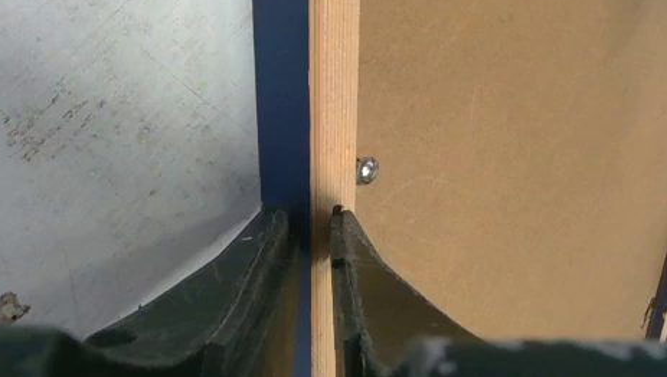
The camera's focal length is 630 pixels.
Input: Depth of the point at (x=323, y=82) from the viewer?
Output: 133mm
Input: The point at (x=221, y=325) vs the point at (x=26, y=174), which is nearer the lens?
Output: the point at (x=221, y=325)
Input: Which is nearer to the camera, would you say: the point at (x=499, y=202) or the point at (x=375, y=156)?
Output: the point at (x=375, y=156)
Input: Which has more distance from the camera: the point at (x=360, y=334) or the point at (x=42, y=78)?
Output: the point at (x=42, y=78)
Input: Between the point at (x=375, y=156) and the point at (x=499, y=202), what's the distance?
Output: 76mm
